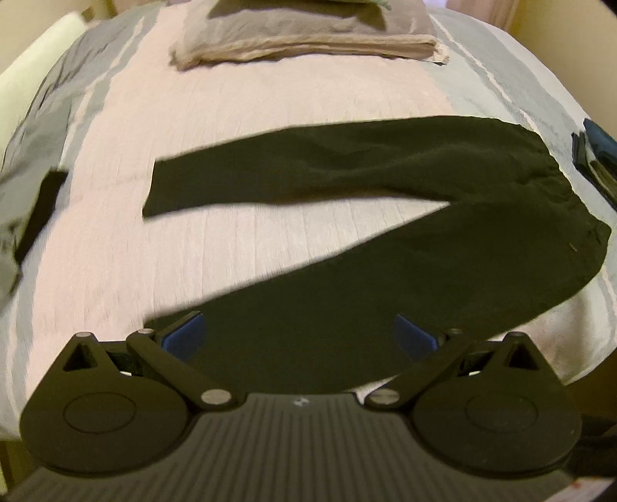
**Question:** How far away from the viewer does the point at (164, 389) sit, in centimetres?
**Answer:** 6.2

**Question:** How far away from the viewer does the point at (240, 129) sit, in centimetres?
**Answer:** 45.8

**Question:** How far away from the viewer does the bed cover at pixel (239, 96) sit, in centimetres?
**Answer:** 50.2

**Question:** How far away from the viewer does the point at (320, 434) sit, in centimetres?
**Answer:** 5.2

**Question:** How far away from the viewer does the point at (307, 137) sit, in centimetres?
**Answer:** 44.7

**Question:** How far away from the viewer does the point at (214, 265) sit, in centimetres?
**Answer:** 35.5

